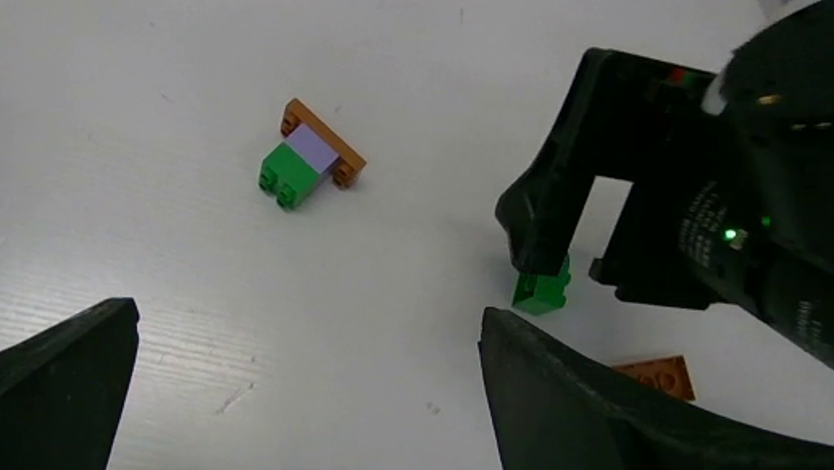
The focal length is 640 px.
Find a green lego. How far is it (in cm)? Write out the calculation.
Position in the image: (541, 291)
Edge pixels: (513, 301), (570, 279)
Size in pixels = √((570 − 513)² + (301 − 279)²) = 61 px
Real size ≈ 3.9 cm
Distance from the camera = focal length × real size ÷ size in pixels = 640 × 3.9 ÷ 61 = 40.9 cm
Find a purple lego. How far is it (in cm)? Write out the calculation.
Position in the image: (307, 144)
Edge pixels: (294, 132), (332, 167)
Size in pixels = √((332 − 294)² + (167 − 132)²) = 52 px
Real size ≈ 3.3 cm
Distance from the camera = focal length × real size ÷ size in pixels = 640 × 3.3 ÷ 52 = 40.6 cm
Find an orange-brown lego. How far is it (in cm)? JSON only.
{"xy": [296, 113], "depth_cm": 40.3}
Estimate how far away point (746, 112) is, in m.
0.153
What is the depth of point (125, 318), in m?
0.145
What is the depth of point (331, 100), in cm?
44.5
